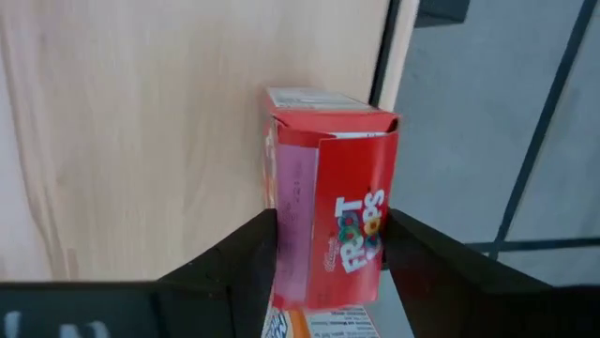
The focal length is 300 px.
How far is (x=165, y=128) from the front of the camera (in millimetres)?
195

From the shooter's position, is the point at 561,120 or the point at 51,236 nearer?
the point at 51,236

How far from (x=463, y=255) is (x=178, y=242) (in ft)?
0.671

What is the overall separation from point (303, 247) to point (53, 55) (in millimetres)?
223

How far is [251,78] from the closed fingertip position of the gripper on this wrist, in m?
0.124

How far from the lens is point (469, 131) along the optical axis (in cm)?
124.9

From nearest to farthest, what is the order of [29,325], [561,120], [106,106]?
[29,325] < [106,106] < [561,120]

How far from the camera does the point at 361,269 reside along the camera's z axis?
0.098 m

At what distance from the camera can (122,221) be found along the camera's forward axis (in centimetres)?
21.0

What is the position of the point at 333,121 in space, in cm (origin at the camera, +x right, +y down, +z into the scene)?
(0.9, -1.4, 8.6)

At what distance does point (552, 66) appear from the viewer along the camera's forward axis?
1232 mm

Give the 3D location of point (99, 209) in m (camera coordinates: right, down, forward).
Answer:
(-0.137, 0.027, 0.204)

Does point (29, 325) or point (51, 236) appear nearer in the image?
point (29, 325)

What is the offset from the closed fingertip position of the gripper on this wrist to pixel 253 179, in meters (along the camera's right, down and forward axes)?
(-0.046, -0.011, 0.112)

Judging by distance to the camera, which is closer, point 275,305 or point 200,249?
point 275,305

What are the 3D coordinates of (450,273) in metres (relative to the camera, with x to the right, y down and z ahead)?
(0.032, 0.022, 0.065)

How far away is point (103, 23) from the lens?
0.167m

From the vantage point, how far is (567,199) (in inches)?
60.48

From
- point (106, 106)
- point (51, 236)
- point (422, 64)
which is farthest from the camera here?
point (422, 64)

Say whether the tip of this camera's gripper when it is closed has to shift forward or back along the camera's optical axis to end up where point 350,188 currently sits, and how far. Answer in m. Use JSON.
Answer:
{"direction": "back", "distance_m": 0.020}

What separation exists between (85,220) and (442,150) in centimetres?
126.8

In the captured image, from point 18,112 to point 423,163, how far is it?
1.254 m

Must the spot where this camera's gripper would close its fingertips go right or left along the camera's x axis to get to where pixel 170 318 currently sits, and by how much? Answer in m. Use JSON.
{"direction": "left", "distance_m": 0.026}

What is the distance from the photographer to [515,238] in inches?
60.84

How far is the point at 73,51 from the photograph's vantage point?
6.63 inches

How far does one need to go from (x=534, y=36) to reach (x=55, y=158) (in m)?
1.528

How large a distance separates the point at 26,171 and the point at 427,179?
1292 millimetres
